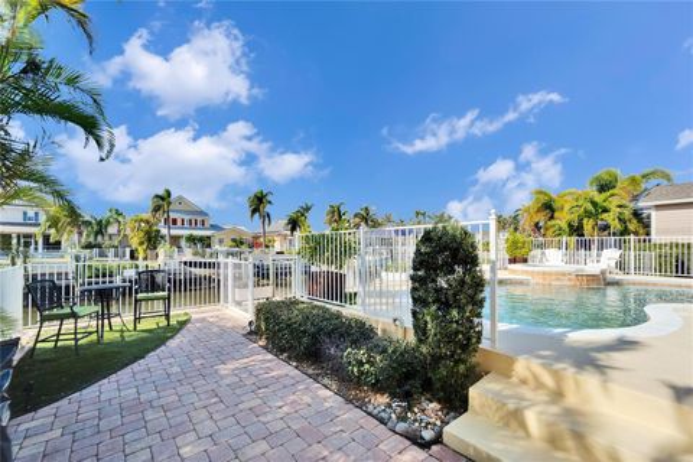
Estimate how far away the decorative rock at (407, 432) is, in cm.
280.3
